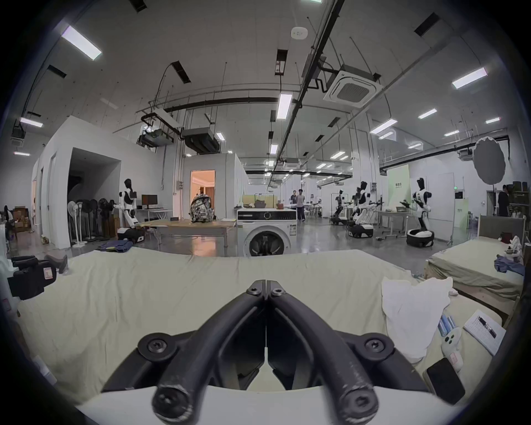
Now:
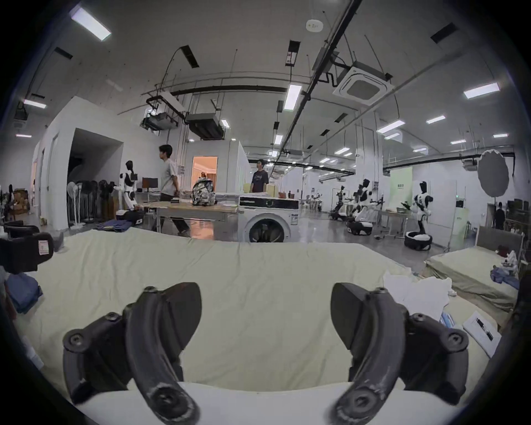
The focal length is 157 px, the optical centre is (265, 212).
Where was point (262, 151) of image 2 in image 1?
[258, 161]
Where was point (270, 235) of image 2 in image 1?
[271, 246]
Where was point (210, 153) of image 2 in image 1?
[207, 167]
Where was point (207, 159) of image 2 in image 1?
[204, 173]
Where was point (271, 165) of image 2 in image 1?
[269, 175]
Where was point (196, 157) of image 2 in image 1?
[194, 171]
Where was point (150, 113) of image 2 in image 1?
[145, 131]
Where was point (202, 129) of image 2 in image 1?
[197, 143]
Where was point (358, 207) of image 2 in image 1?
[358, 210]
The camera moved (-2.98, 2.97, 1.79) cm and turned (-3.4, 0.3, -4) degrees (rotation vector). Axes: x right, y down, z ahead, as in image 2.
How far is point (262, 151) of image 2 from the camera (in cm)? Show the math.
Same point in image 1: (258, 161)
Lens distortion: small
Without the rotation = (258, 161) rotated by (3.4, -0.3, 4) degrees = (261, 150)
Disparity in x = 261 - 262 = -1 px, too small to triangulate
Depth by eye ~ 846.1 cm
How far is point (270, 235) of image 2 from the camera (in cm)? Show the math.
Same point in image 1: (271, 246)
Lens distortion: small
Without the rotation = (271, 246) rotated by (3.4, -0.3, 4) degrees = (268, 237)
Disparity in x = 268 - 270 = -2 px, too small to triangulate
Depth by eye ~ 165.5 cm
